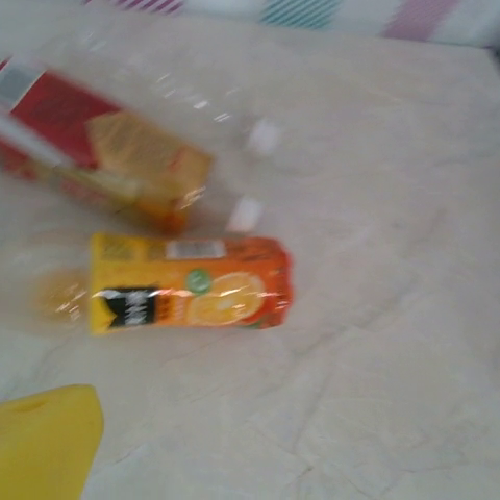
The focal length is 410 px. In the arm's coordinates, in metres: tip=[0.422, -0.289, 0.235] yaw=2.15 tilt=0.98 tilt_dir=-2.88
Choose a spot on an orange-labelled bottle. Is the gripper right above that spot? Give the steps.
Orange-labelled bottle: at (188, 297)
Where the gripper would land: (168, 437)
Gap right in the picture ~ -0.007 m (as if seen from straight overhead; perspective puts the point's pixel right of the landing spot)
Gap up in the picture ~ 0.075 m
Picture right, in the arm's axes = (cos(yaw), sin(yaw)) = (cos(2.15), sin(2.15)) = (-0.547, 0.837)
Picture up, in the arm's axes = (-sin(yaw), cos(yaw)) = (-0.837, -0.547)
Move = gap right * picture right + gap up * picture up = -0.007 * (-0.547, 0.837) + 0.075 * (-0.837, -0.547) = (-0.059, -0.047) m
Goal = tip + move = (0.422, -0.289) + (-0.059, -0.047) = (0.363, -0.336) m
Distance to move = sqrt((-0.059)**2 + (-0.047)**2) = 0.075 m
Lined up (within 0.02 m)? 0.075 >= 0.02, so no
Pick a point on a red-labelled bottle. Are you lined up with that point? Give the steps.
Red-labelled bottle: at (90, 151)
Where the gripper would land: (168, 437)
Gap right in the picture ~ -0.077 m
Gap up in the picture ~ 0.157 m
Picture right, in the arm's axes = (cos(yaw), sin(yaw)) = (cos(2.15), sin(2.15)) = (-0.547, 0.837)
Picture up, in the arm's axes = (-sin(yaw), cos(yaw)) = (-0.837, -0.547)
Move = gap right * picture right + gap up * picture up = -0.077 * (-0.547, 0.837) + 0.157 * (-0.837, -0.547) = (-0.089, -0.150) m
Goal = tip + move = (0.422, -0.289) + (-0.089, -0.150) = (0.333, -0.439) m
Distance to move = sqrt((-0.089)**2 + (-0.150)**2) = 0.174 m
Lined up (within 0.02 m)? 0.174 >= 0.02, so no
